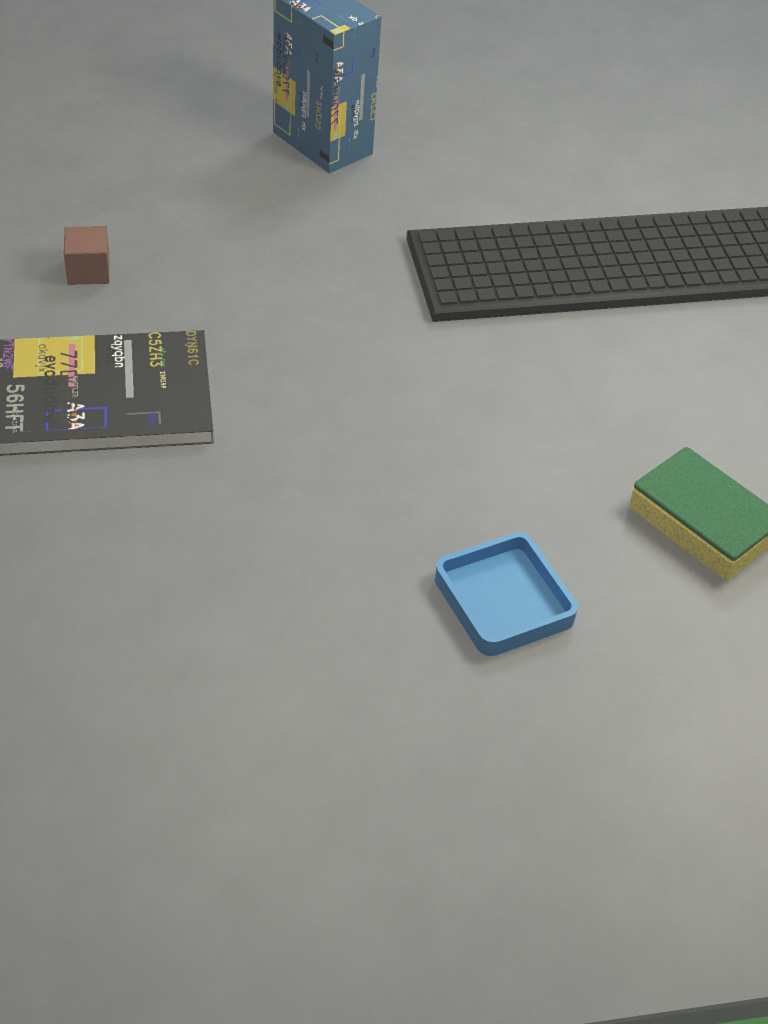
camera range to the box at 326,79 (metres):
1.48
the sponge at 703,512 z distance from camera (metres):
1.21
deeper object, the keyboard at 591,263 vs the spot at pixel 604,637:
keyboard at 591,263
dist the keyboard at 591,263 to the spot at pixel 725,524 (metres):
0.36
